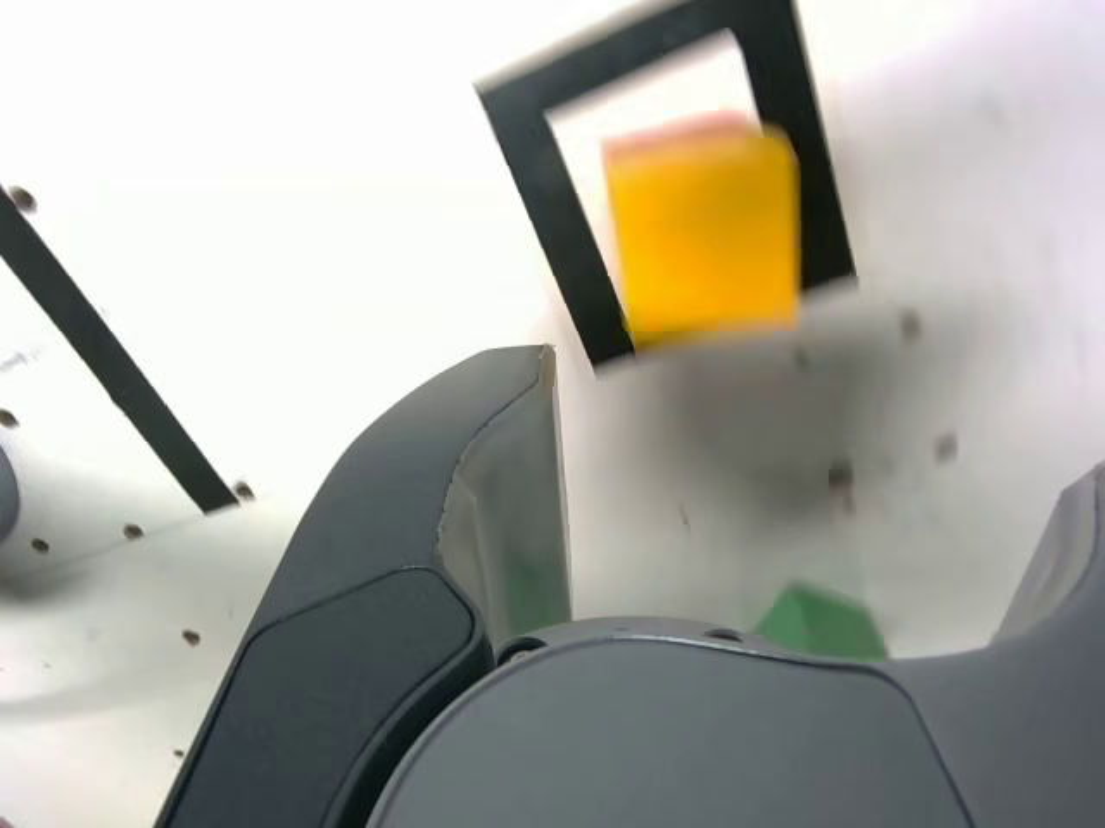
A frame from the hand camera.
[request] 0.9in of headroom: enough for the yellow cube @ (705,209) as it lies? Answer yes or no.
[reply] No.
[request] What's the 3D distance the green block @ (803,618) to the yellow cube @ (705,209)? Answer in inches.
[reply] 7
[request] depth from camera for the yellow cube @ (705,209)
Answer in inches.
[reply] 7
